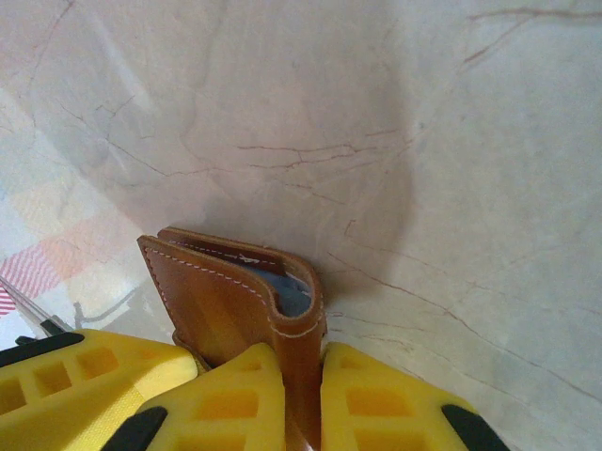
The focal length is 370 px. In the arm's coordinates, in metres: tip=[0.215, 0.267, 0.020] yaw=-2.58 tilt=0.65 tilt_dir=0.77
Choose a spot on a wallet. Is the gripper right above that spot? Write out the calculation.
Wallet: at (232, 295)
Going straight down, the gripper lands at: (328, 335)
Error right in the picture ≈ -0.018 m
Error up in the picture ≈ 0.018 m
Picture right, in the arm's axes = (cos(yaw), sin(yaw)) = (cos(-2.58), sin(-2.58)) = (-0.846, -0.533)
Picture up, in the arm's axes = (-sin(yaw), cos(yaw)) = (0.533, -0.846)
Move = error right × picture right + error up × picture up = -0.018 × (-0.846, -0.533) + 0.018 × (0.533, -0.846) = (0.025, -0.006) m
New position = tip + move = (0.215, 0.267) + (0.025, -0.006) = (0.240, 0.261) m
Distance to move = √(0.025² + (-0.006)²) = 0.026 m
Lined up (within 0.02 m)? 0.026 ≥ 0.02, so no
